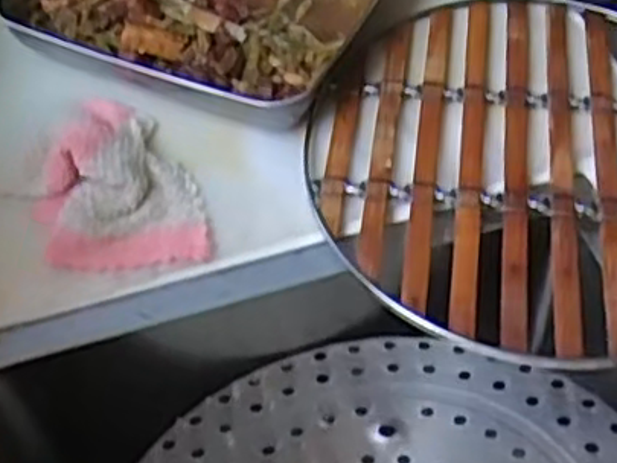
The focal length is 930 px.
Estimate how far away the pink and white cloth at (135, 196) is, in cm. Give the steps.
Edge pixels: (35, 214), (208, 214)
True size ≈ 11.0 cm
Size in the image = 208 - 35 = 173 px
Distance from the camera = focal length · true size / size in the image = 930 · 11.0 / 173 = 59.1 cm
